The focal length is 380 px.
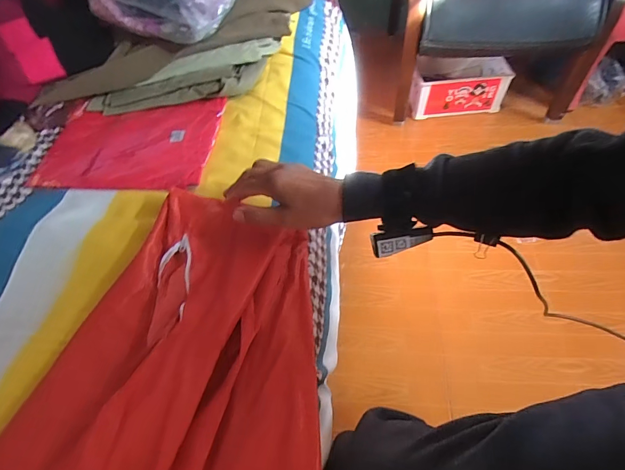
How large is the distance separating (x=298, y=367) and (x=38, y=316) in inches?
12.15

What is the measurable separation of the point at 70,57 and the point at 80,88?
0.282 feet

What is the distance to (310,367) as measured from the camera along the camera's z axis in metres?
0.427

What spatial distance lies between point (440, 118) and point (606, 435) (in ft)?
4.150

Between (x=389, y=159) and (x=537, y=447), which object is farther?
(x=389, y=159)

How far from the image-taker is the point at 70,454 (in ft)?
1.079

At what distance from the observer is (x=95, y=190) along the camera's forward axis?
0.561 metres

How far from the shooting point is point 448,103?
138.4cm

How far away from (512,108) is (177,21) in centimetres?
125.4

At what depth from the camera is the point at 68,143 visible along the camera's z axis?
627 mm

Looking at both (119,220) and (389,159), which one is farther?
(389,159)

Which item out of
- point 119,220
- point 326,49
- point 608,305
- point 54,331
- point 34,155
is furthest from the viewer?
point 608,305

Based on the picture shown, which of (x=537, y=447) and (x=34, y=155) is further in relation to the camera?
(x=34, y=155)

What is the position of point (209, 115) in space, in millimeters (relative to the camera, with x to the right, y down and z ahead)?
(-173, -200, 637)

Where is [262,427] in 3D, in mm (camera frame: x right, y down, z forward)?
(-49, 189, 374)

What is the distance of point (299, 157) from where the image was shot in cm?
61.7

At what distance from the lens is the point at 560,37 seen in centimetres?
109.5

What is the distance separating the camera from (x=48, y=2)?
665mm

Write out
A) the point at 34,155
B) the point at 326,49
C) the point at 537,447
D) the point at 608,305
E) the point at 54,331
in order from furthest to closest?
the point at 608,305, the point at 326,49, the point at 34,155, the point at 54,331, the point at 537,447

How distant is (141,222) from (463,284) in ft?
2.807

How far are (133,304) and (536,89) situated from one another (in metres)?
1.540

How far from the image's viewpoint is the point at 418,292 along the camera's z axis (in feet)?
3.392

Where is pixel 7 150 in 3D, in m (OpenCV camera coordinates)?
(-0.489, -0.134, 0.607)
